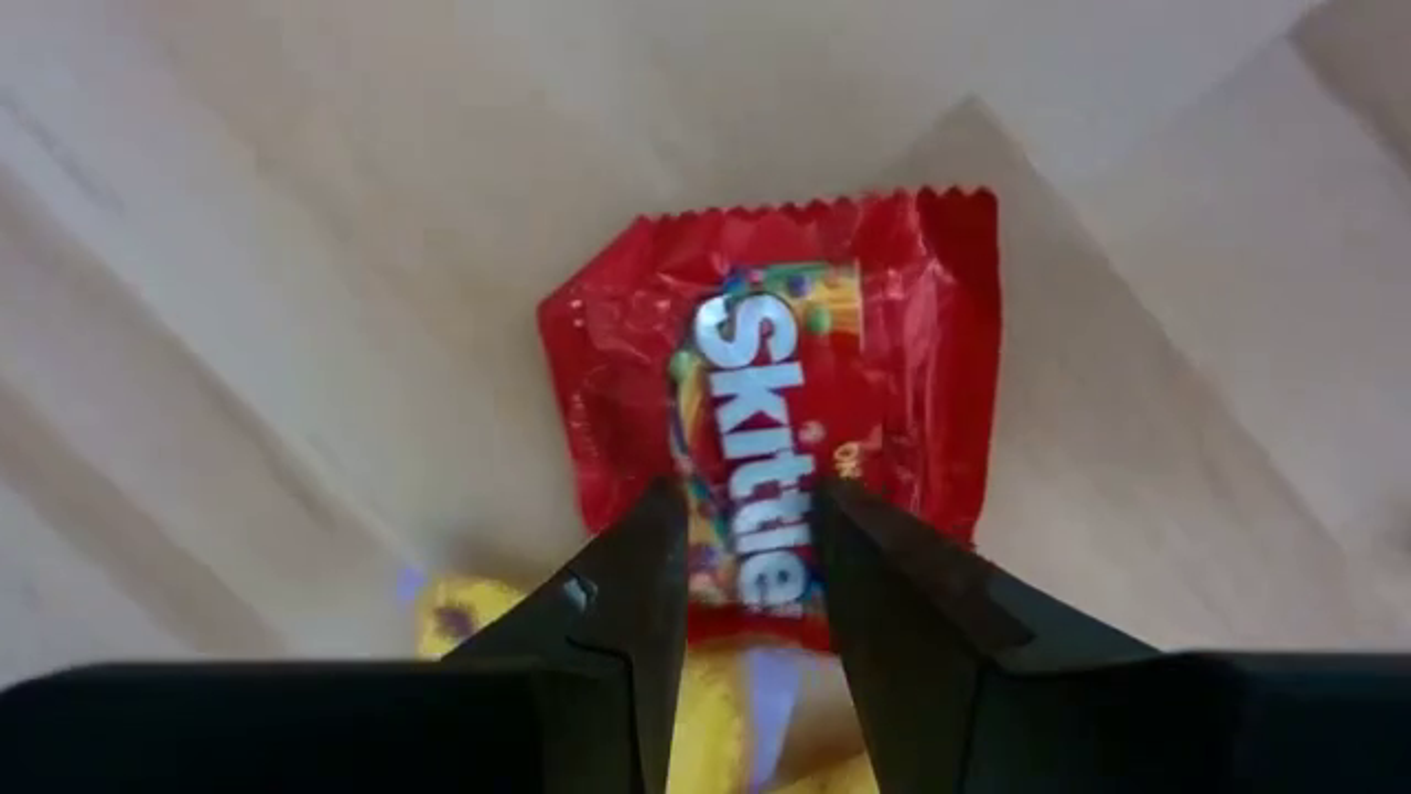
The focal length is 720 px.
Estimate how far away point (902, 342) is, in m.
0.102
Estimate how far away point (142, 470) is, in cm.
15.9
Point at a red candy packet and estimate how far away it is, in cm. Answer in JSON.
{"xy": [772, 338], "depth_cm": 10.3}
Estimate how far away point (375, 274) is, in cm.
12.9
